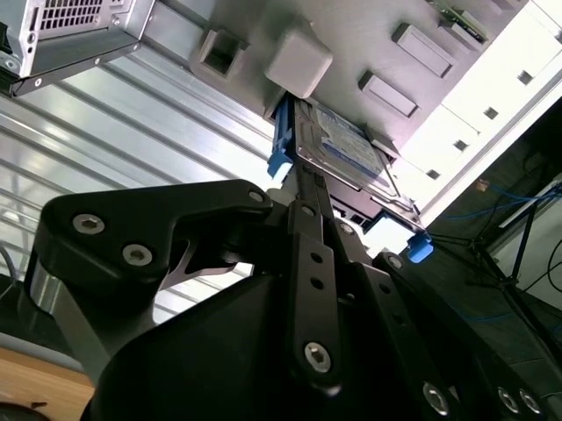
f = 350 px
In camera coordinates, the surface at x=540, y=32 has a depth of 29.9 cm.
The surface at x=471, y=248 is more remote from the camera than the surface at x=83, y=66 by 108.9 cm.
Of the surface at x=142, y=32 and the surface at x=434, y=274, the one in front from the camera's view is the surface at x=142, y=32.
